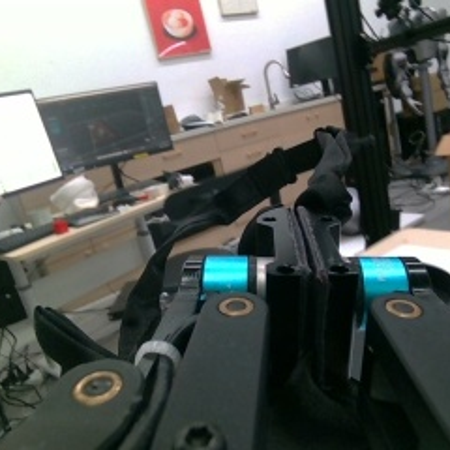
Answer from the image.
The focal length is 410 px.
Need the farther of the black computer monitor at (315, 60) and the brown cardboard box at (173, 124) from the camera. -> It's the black computer monitor.
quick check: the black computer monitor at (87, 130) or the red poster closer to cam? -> I'd say the black computer monitor.
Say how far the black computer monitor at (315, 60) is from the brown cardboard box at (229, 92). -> ~93.3 centimetres
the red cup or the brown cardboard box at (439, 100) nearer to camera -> the red cup
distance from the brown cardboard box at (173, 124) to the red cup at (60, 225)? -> Somewhere around 158.3 centimetres.
